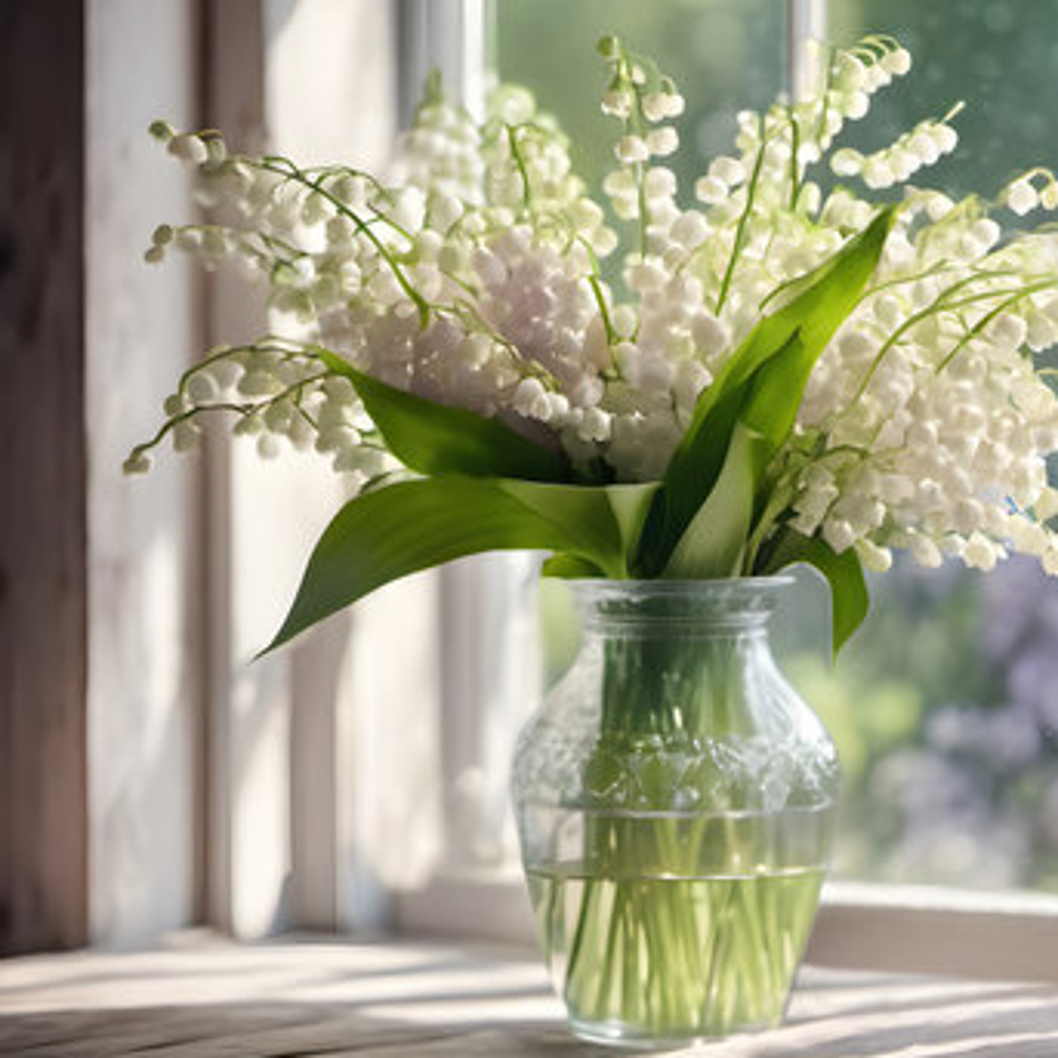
> Tell me how far into the scene the green leaf @ (461, 532) sits, measured from the camera. No need to be exact. Spell it out.
one thousand twenty-one millimetres
> From this vantage point, how far off is the clear glass vase @ (673, 815)? No need to be exact. Spell it out.
one thousand eight millimetres
> Could you estimate how far the spot at (661, 825) is from the camera? No need to be exact. Spell it out.
one thousand nine millimetres
> Depth to the vase rim @ (680, 599), please. No need to be exact. Spell it out.
one thousand fifteen millimetres
> Tell which is farther away: the lily of the valley bouquet @ (673, 343) or the spot at (211, 886).
the spot at (211, 886)
> How far back from the lens is the spot at (723, 920)? No need to be exact. Spell it out.
one thousand sixteen millimetres
> From where this photo was taken, how far away is the spot at (781, 476)? No need to be exact. Spell it out.
one thousand twenty-seven millimetres
> Find the real distance, not the image one, between the green leaf @ (461, 532) and the clear glass vase @ (673, 815). No need to be exact. Spell it out.
one hundred fifteen millimetres
